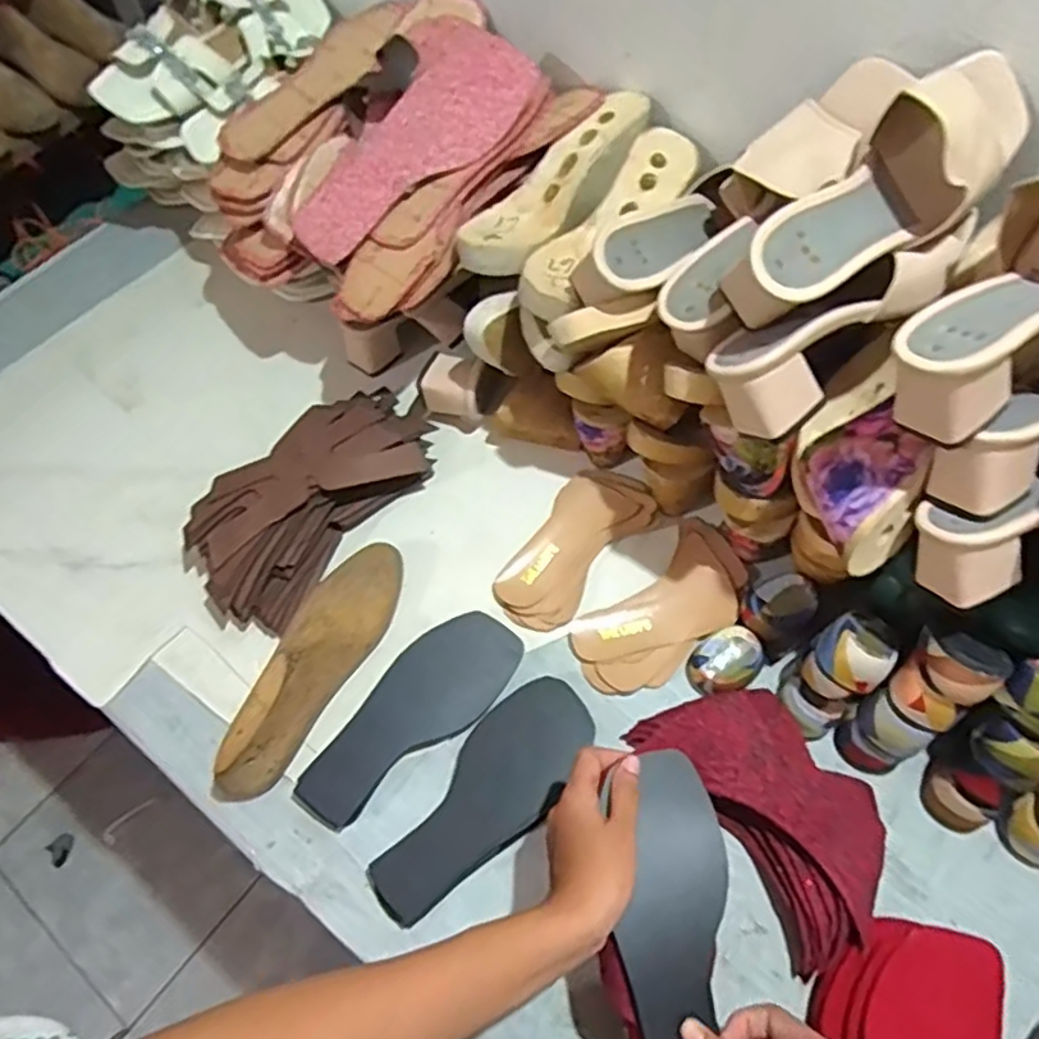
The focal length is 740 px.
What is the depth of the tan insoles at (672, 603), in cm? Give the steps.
Edges: (589, 683), (732, 549)
Real span ~ 17.9 cm
Span in pixels = sqrt((732 - 589)**2 + (683 - 549)**2) = 196 px
Depth = focal length * real span / span in pixels = 740 * 17.9 / 196 = 67.6 cm
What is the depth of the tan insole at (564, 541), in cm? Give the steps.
Edges: (632, 478), (512, 621)
Real span ~ 17.6 cm
Span in pixels = sqrt((632 - 512)**2 + (621 - 478)**2) = 187 px
Depth = focal length * real span / span in pixels = 740 * 17.6 / 187 = 69.6 cm
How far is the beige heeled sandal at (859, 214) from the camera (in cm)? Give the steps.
Edges: (749, 327), (1015, 74)
Real span ~ 23.7 cm
Span in pixels = sqrt((1015 - 749)**2 + (327 - 74)**2) = 367 px
Depth = focal length * real span / span in pixels = 740 * 23.7 / 367 = 47.8 cm
